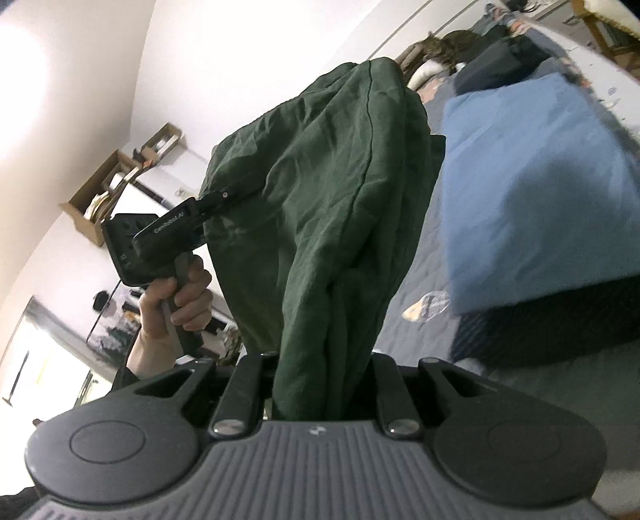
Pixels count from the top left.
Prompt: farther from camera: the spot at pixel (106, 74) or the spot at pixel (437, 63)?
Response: the spot at pixel (106, 74)

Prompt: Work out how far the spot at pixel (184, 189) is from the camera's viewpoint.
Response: 2.38 meters

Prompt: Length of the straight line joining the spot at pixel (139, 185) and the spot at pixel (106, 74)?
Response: 1.12 meters

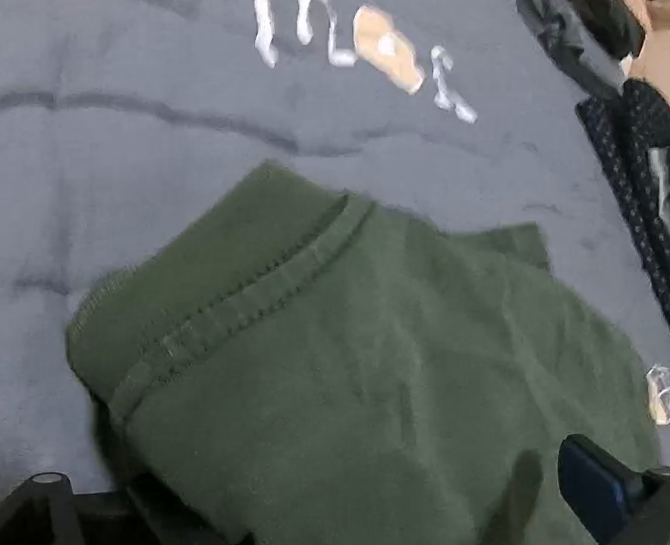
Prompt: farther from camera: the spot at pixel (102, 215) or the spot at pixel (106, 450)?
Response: the spot at pixel (102, 215)

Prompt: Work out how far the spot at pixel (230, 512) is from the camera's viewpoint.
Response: 0.08 meters

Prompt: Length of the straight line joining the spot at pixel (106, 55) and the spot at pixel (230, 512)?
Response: 0.14 meters

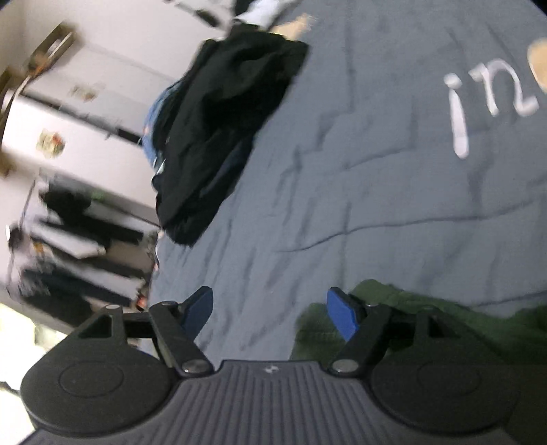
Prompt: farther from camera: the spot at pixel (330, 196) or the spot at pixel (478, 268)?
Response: the spot at pixel (330, 196)

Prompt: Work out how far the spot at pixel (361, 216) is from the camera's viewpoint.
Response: 0.17 meters

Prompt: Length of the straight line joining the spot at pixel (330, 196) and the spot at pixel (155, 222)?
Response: 1.99 meters

